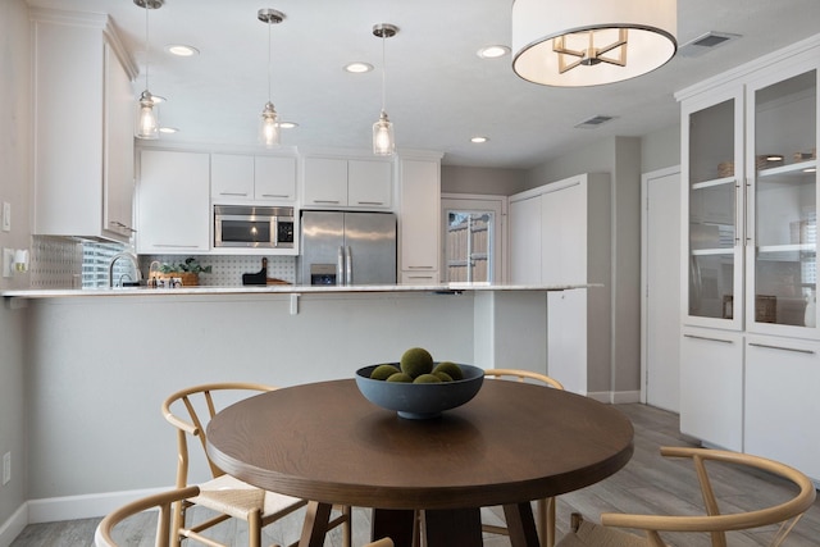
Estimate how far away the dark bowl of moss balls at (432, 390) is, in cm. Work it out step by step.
Edge pixels: (376, 405), (476, 366)
True size ≈ 24.8 cm
Size in pixels = sqrt((476 - 376)^2 + (405 - 366)^2) = 107 px
Focal length ≈ 580 px
Distance = focal length * true size / size in pixels = 580 * 24.8 / 107 = 134.4 cm
